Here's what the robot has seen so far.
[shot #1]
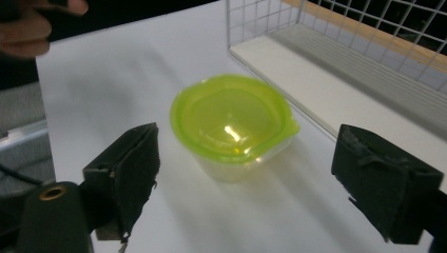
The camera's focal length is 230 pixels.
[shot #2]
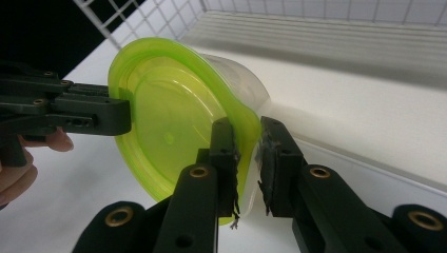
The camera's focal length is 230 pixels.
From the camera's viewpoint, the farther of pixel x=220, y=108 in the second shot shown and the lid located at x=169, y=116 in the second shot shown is the lid located at x=169, y=116 in the second shot shown.
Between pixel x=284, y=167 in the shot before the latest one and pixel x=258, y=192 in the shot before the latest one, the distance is 0.041 metres.
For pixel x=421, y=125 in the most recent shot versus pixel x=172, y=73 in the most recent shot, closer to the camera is pixel x=172, y=73 in the most recent shot.
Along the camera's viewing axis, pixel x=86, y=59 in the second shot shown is 0.438 metres out.
